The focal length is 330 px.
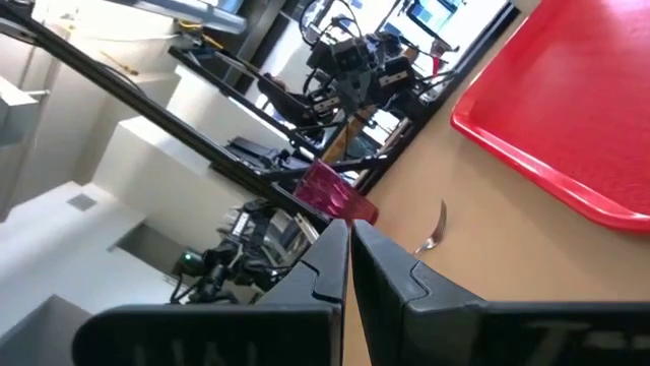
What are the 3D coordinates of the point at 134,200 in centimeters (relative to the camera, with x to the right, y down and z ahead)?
(-276.1, 24.2, 476.7)

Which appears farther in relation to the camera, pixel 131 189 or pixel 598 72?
pixel 131 189

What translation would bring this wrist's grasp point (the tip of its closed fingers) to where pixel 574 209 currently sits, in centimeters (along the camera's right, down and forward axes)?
(17.8, 0.1, 14.1)

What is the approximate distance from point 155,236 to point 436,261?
203.00 inches

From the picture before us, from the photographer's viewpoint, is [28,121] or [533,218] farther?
[28,121]

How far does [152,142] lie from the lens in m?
4.553

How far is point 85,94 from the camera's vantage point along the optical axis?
13.046ft

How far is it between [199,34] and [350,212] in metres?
5.276

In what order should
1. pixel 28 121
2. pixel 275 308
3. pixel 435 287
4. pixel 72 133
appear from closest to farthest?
pixel 275 308, pixel 435 287, pixel 28 121, pixel 72 133

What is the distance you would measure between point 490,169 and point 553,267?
0.584 feet

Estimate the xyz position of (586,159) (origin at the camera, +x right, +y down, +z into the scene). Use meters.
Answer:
(0.230, -0.022, 0.291)

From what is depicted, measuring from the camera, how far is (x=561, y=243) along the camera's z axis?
263mm

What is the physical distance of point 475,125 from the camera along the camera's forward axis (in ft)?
1.679

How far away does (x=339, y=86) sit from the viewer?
0.559m

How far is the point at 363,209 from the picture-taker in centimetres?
65.5

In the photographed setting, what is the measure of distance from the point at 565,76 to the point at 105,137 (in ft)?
17.276

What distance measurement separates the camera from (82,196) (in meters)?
4.464

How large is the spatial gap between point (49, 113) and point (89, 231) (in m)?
1.508

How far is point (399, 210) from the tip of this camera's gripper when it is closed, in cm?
47.9

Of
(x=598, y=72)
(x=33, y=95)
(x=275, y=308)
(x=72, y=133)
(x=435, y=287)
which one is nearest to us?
(x=275, y=308)

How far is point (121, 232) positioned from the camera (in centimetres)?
445.1

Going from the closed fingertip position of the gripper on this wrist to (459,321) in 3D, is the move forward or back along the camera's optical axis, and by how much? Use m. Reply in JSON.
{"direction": "back", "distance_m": 0.068}

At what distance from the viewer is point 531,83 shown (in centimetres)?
44.6

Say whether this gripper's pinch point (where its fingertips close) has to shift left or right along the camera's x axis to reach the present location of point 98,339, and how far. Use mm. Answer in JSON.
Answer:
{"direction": "left", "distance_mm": 35}

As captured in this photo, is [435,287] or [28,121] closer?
[435,287]

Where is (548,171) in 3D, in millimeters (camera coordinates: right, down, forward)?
(210, -12, 310)

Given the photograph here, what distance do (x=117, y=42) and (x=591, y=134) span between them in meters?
4.634
